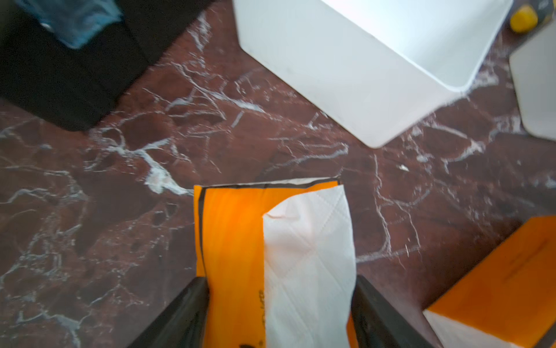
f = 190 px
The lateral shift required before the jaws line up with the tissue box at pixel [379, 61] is 0.07 metres to the right.
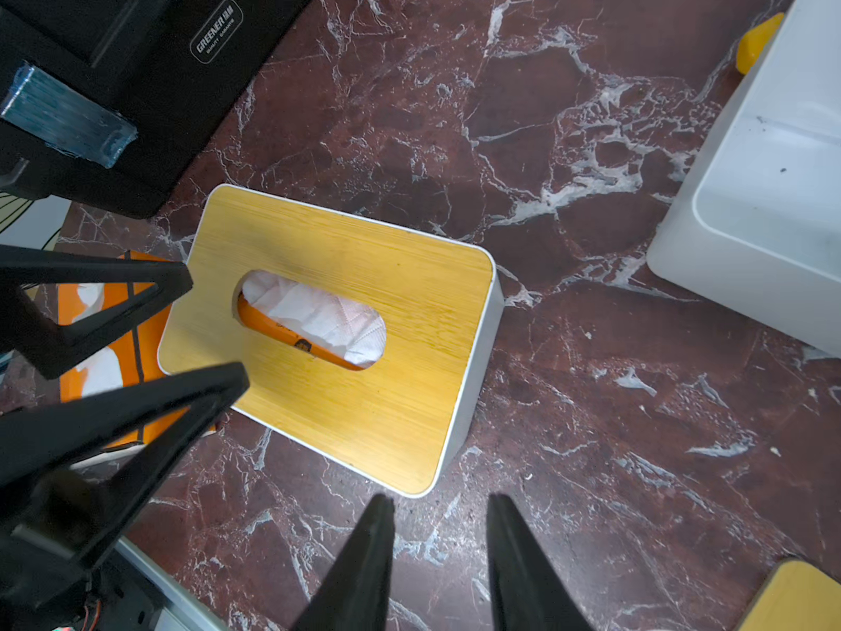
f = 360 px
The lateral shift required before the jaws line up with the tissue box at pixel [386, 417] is 0.03 metres to the left.
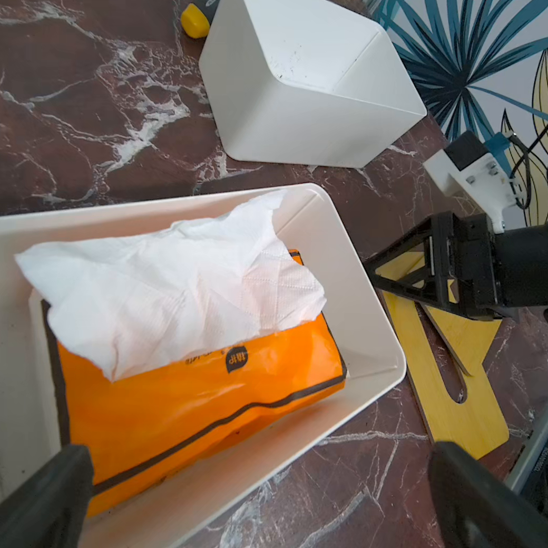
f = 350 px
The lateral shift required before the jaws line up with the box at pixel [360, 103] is 0.09 metres to the right.
